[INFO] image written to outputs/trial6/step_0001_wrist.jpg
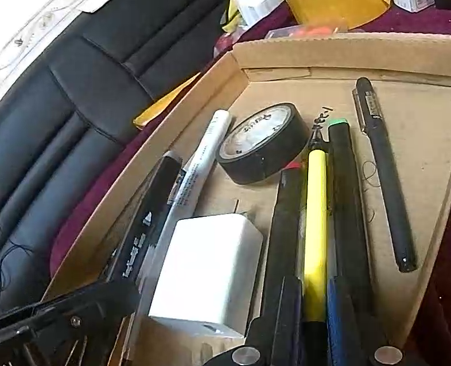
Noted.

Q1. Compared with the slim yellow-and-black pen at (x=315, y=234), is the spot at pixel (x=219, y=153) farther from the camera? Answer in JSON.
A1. {"estimate": true}

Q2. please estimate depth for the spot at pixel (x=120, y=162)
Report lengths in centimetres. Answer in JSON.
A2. {"estimate_cm": 35.7}

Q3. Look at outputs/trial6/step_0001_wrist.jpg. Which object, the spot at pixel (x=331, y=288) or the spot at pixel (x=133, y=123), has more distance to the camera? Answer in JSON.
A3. {"estimate": "spot at pixel (x=133, y=123)"}

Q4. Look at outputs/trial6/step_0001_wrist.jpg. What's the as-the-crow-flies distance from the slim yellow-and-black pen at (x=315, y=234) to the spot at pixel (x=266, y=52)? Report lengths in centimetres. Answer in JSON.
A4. {"estimate_cm": 19.0}

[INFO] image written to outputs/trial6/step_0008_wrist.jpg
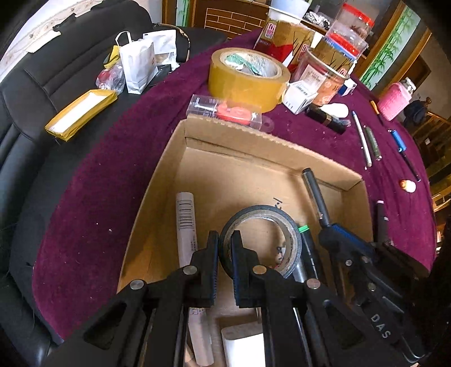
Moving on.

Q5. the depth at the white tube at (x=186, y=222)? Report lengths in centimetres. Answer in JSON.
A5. {"estimate_cm": 12.4}

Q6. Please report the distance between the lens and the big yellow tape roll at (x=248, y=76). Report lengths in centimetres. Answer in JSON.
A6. {"estimate_cm": 16.3}

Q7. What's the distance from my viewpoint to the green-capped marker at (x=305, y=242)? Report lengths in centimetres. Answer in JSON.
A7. {"estimate_cm": 13.4}

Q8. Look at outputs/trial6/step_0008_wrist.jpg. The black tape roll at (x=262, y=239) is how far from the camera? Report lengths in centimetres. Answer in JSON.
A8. {"estimate_cm": 14.3}

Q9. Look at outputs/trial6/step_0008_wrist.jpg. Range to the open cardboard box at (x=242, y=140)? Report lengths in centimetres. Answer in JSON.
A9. {"estimate_cm": 15.0}

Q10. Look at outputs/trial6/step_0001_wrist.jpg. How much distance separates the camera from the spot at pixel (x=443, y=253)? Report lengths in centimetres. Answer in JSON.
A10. {"estimate_cm": 13.7}

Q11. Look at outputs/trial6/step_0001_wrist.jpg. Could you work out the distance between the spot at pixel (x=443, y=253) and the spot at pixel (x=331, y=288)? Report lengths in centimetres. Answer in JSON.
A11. {"estimate_cm": 7.1}

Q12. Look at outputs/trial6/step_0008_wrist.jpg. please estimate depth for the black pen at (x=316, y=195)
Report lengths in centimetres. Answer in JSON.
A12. {"estimate_cm": 14.0}

